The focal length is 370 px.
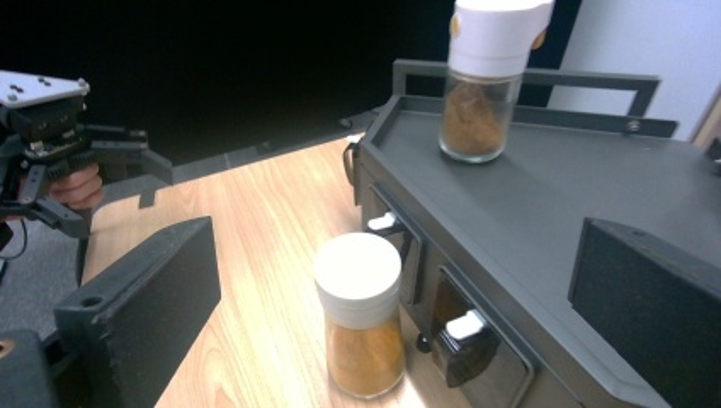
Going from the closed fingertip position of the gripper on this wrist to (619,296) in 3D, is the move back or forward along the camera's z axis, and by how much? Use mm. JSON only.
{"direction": "back", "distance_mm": 35}

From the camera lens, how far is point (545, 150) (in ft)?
1.210

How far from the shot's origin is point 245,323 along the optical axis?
14.54 inches

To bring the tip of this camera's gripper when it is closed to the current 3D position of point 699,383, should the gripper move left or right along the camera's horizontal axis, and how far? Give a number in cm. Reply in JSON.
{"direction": "right", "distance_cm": 4.9}

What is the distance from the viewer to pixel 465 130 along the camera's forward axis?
32.3cm

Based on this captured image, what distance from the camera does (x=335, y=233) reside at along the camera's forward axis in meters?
0.469

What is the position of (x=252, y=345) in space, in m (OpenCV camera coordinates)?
(-0.101, 0.134, 0.349)

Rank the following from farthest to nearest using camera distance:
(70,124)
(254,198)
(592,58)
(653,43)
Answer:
1. (592,58)
2. (653,43)
3. (254,198)
4. (70,124)

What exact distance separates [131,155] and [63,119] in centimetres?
6.9

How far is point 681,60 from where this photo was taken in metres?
1.297

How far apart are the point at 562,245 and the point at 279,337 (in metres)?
0.259

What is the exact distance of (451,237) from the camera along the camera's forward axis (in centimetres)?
23.6

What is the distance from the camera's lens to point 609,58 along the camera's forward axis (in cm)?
151.2

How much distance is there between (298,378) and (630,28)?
1.744m

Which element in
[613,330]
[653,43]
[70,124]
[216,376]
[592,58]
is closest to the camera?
[613,330]

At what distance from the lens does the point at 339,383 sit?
0.301 meters

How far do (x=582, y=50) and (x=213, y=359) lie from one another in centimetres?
186.6

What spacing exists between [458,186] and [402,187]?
6.7 cm

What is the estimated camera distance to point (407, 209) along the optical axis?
0.925ft

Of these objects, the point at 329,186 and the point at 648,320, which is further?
the point at 329,186

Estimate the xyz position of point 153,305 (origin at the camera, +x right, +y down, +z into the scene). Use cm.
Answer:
(-3.8, 1.8, 6.7)

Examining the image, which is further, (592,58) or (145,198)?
(592,58)

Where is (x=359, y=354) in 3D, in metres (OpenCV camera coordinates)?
(0.000, 0.108, 0.267)

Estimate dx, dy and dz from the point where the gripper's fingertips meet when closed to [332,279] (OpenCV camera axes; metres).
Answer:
(-0.027, 0.042, 0.129)

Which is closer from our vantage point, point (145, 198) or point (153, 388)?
point (153, 388)

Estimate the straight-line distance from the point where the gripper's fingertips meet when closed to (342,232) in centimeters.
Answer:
36.0

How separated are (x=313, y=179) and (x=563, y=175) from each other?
0.351m
